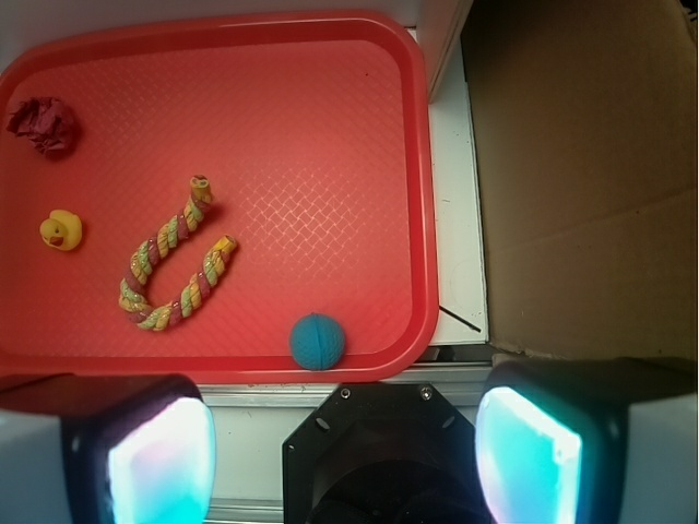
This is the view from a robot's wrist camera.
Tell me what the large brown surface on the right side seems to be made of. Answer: It seems to be made of cardboard.
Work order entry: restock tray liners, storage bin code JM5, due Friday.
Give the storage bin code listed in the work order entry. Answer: The storage bin code is JM5.
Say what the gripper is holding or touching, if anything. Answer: The gripper isn't holding anything; the space between its fingers is empty.
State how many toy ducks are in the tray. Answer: One toy duck.
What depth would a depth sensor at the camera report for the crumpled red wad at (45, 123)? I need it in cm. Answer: 27.9
